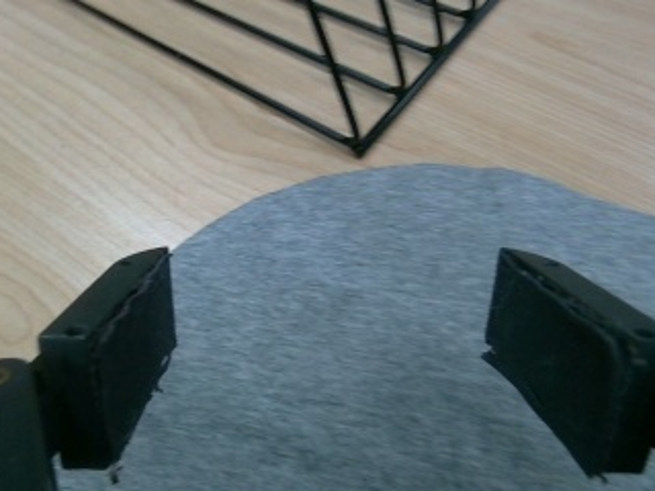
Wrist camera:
Input: What depth does the camera see the spot at [252, 134] at? Reply in plain English.
Output: Looking through the camera, the spot at [252, 134] is about 6.8 in away.
Input: How far is the spot at [3, 309] to the spot at [582, 74]? Reply in plain English.
Output: The distance from the spot at [3, 309] to the spot at [582, 74] is 9.3 in.
Input: 6 in — is the spot at [647, 424] closer than that to the camera?
Output: Yes.
Input: What depth does the camera see the spot at [193, 125] at? Reply in plain English.
Output: The photo places the spot at [193, 125] at a depth of 6.9 in.
Input: What's the camera depth reading for the spot at [582, 74]? Reply in plain English.
Output: Along the camera's viewing axis, the spot at [582, 74] is 7.6 in out.
Input: Is the spot at [451, 142] located more distant from the camera compared to the spot at [3, 309]?
Output: Yes.
Input: I want to know how far the spot at [400, 342] is from the camera. Reply in plain English.
Output: The spot at [400, 342] has a depth from the camera of 5.1 in.
